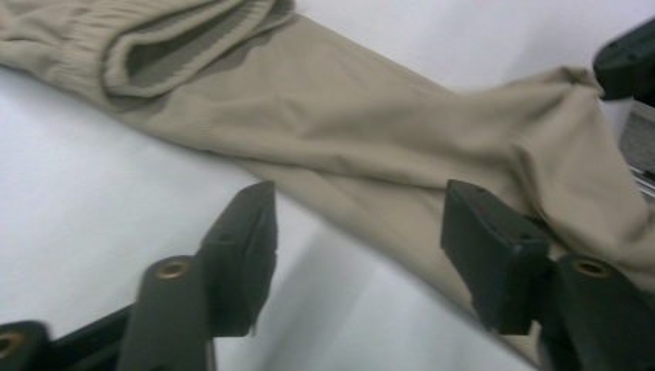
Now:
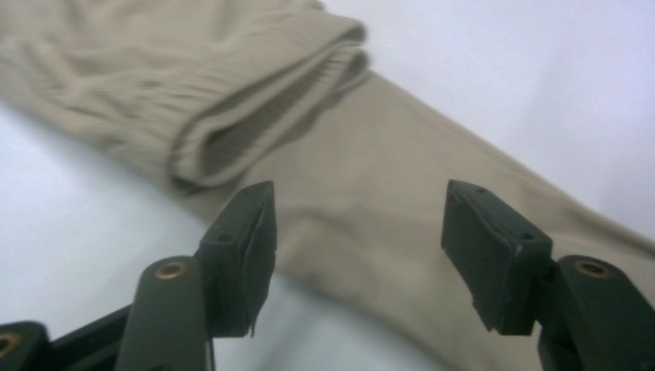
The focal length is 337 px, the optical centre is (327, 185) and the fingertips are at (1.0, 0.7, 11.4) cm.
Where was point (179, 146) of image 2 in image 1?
[107, 57]
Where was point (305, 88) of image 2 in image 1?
[233, 24]
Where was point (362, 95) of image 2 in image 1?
[290, 33]
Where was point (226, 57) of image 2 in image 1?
out of view
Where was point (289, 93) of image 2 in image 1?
[218, 27]
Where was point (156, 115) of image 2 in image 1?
[85, 33]
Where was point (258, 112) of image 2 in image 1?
[186, 37]
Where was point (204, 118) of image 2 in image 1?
[129, 33]
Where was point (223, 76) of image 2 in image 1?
[147, 2]
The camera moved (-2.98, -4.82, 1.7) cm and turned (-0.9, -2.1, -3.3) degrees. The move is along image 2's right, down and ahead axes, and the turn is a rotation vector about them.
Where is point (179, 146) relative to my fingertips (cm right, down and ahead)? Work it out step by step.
In image 1: (107, 57)
Lens distortion: small
Without the rotation = (107, 57) rotated by (0.9, 2.1, 3.3) degrees = (131, 42)
Disparity in y = 42 − 146 = -104 px
Pixels from centre = 42 − 185 = -143 px
Depth = (focal length × move down − pixels from centre × move ahead) / disparity = (337 × (-4.82) − (-143) × 1.7) / (-104) = (-1624.34 − (-243.1)) / (-104) = -1381.24 / (-104) = 13.3 cm
Right of the camera = (x − centre x) × depth / focal length = (179 − 327) × 13.3 / 337 = -5.8 cm
Down from the camera = (y − centre y) × depth / focal length = (146 − 185) × 13.3 / 337 = -1.5 cm
From the fingertips = (right, down, depth) − fingertips = (-5.8, -1.5, 13.3) − (1.0, 0.7, 11.4) = (-6.8, -2.2, 1.9) cm
Is that point where the fingertips would close? no
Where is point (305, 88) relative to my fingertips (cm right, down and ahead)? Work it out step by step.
In image 1: (233, 24)
Lens distortion: small
Without the rotation = (233, 24) rotated by (0.9, 2.1, 3.3) degrees = (255, 14)
Disparity in y = 14 − 88 = -74 px
Pixels from centre = 14 − 185 = -171 px
Depth = (focal length × move down − pixels from centre × move ahead) / disparity = (337 × (-4.82) − (-171) × 1.7) / (-74) = (-1624.34 − (-290.7)) / (-74) = -1333.64 / (-74) = 18.0 cm
Right of the camera = (x − centre x) × depth / focal length = (305 − 327) × 18.0 / 337 = -1.2 cm
Down from the camera = (y − centre y) × depth / focal length = (88 − 185) × 18.0 / 337 = -5.2 cm
From the fingertips = (right, down, depth) − fingertips = (-1.2, -5.2, 18.0) − (1.0, 0.7, 11.4) = (-2.2, -5.9, 6.6) cm
Is that point where the fingertips would close? no
